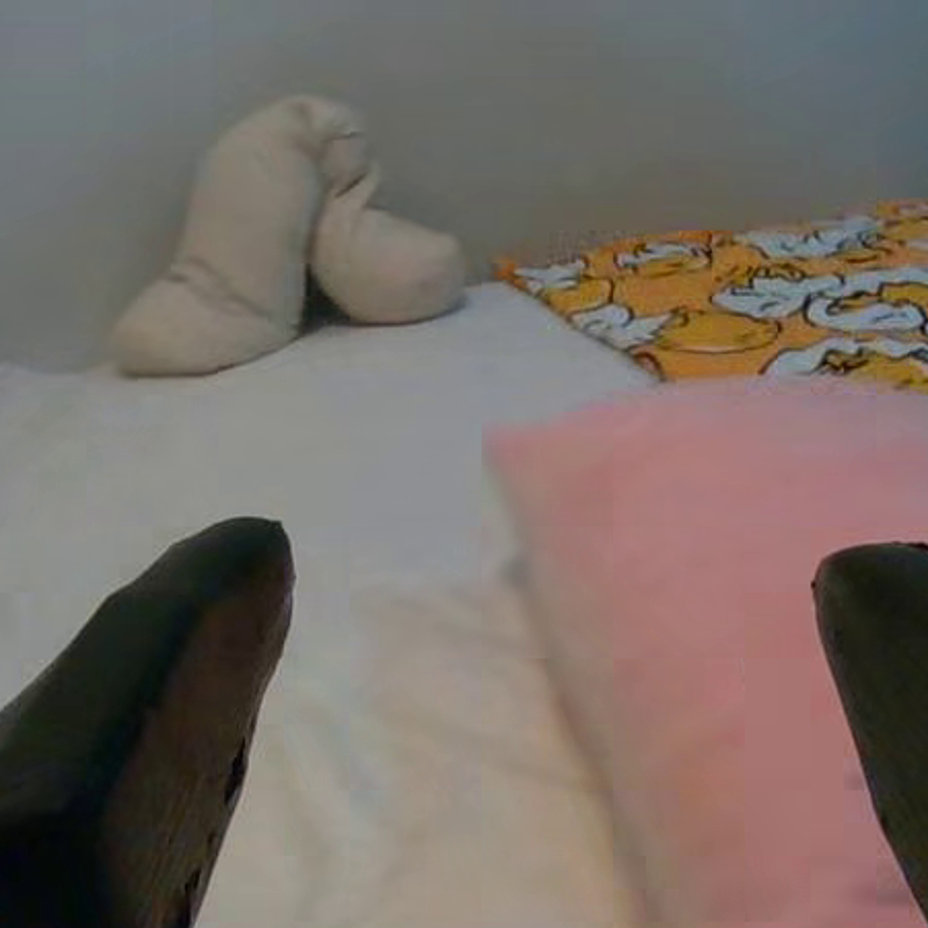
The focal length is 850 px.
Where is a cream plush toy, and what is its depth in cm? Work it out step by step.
Location: (287, 184)
Edge pixels: (243, 122), (296, 334)
Span in pixels = √((296 − 243)² + (334 − 122)²) = 219 px
Actual span ≈ 26.4 cm
Depth = focal length × actual span ÷ span in pixels = 850 × 26.4 ÷ 219 = 102.5 cm
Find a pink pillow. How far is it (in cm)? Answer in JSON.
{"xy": [680, 509], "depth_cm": 32.0}
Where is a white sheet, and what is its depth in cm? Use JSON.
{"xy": [420, 842], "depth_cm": 35.4}
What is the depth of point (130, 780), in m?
0.061
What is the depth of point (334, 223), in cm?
107.2
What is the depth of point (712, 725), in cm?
23.2
